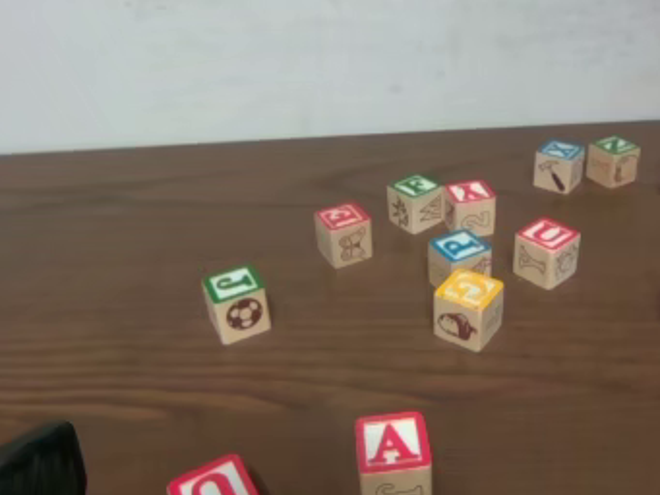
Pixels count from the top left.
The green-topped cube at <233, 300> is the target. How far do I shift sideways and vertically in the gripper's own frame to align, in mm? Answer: left: 87mm, down: 118mm
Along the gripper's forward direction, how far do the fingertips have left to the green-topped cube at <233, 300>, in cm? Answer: 23.2cm
